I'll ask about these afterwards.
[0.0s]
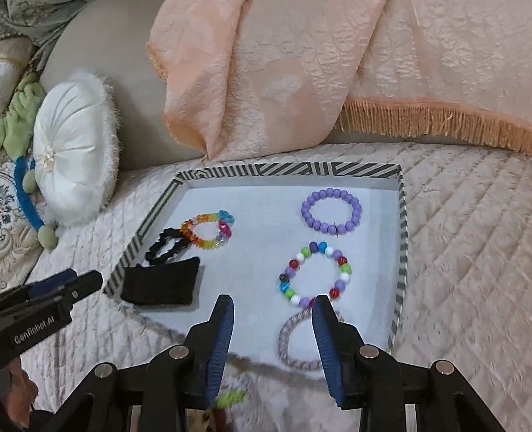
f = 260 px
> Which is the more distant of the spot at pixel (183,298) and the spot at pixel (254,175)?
the spot at pixel (254,175)
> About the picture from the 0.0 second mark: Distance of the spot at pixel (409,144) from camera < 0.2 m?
nope
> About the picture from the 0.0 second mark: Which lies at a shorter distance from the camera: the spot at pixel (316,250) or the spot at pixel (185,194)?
the spot at pixel (316,250)
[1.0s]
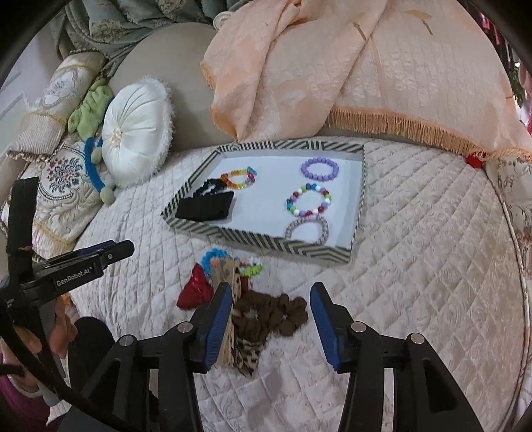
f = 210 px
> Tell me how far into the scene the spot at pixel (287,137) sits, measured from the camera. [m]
0.452 m
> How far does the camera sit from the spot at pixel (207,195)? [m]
0.345 m
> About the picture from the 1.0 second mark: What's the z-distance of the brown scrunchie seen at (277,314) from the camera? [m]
0.195 m
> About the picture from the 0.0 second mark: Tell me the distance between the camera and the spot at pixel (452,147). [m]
0.301 m
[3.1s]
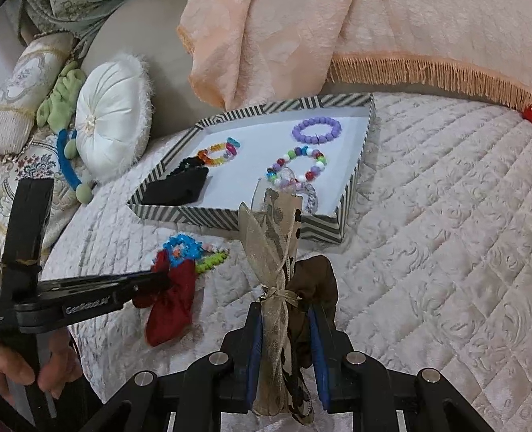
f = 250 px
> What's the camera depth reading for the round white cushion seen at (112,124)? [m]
0.524 m
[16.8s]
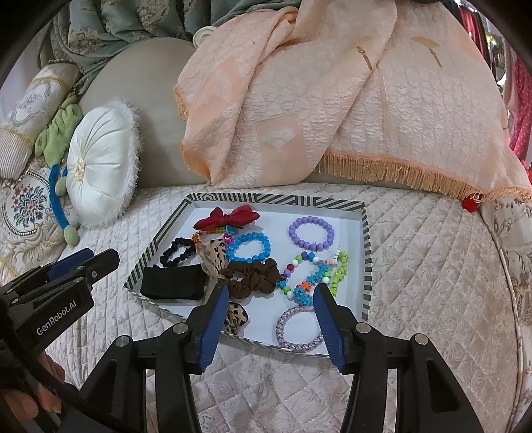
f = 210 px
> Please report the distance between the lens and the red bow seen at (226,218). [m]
0.330 m
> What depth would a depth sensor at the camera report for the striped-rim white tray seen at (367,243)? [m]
0.246 m
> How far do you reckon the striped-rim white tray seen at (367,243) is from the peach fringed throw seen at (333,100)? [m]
0.234 m
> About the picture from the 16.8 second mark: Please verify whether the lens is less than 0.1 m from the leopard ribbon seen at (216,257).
nope
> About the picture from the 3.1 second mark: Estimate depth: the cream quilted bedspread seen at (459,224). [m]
0.160 m
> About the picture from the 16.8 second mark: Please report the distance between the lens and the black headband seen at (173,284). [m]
0.255 m
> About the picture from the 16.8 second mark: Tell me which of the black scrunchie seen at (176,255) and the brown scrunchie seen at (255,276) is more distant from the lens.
the black scrunchie
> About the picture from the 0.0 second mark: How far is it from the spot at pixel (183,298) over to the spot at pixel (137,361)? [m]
0.101 m
